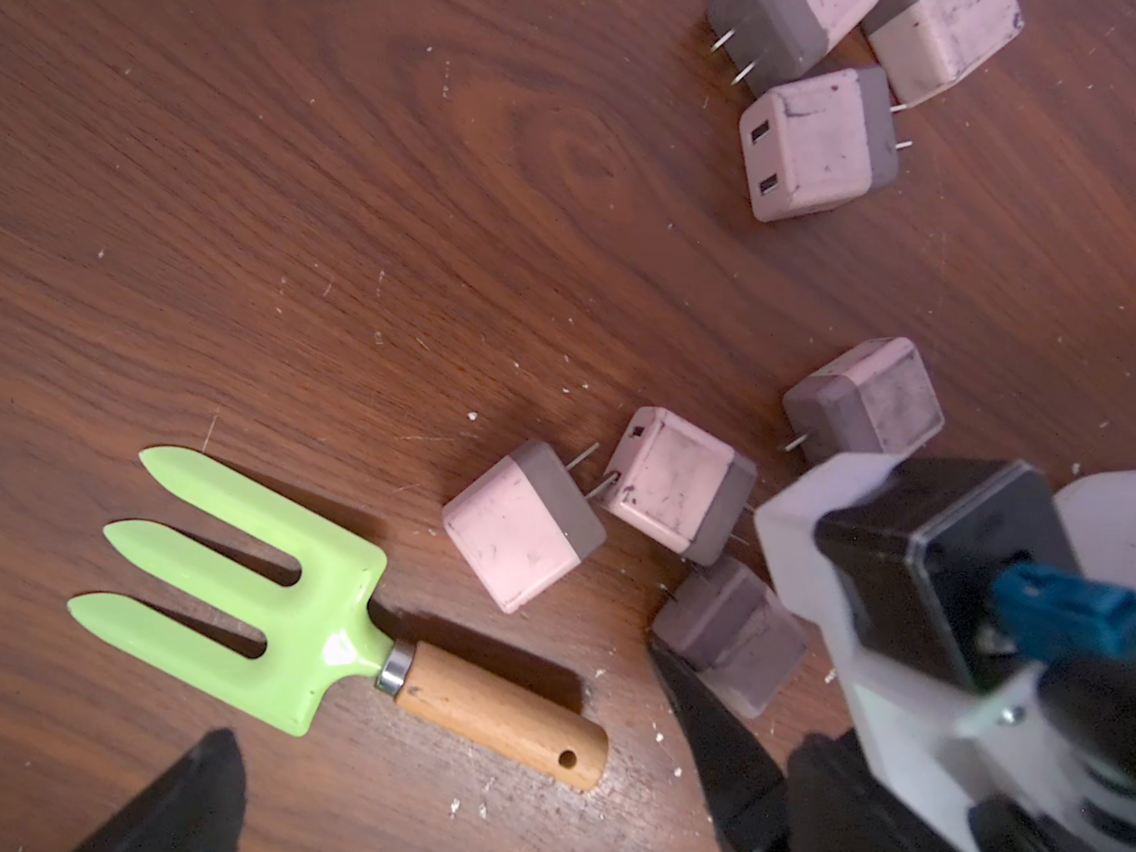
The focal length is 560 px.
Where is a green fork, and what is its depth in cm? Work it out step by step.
Position in the image: (311, 618)
Edge pixels: (108, 524), (601, 775)
Size in the image = sqrt((601 - 108)^2 + (775 - 524)^2) = 553 px
Actual size ≈ 19.1 cm
Depth = focal length * actual size / size in the image = 560 * 19.1 / 553 = 19.3 cm
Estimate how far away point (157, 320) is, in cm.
19.1
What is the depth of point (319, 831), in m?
0.211
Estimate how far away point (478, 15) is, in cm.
20.6
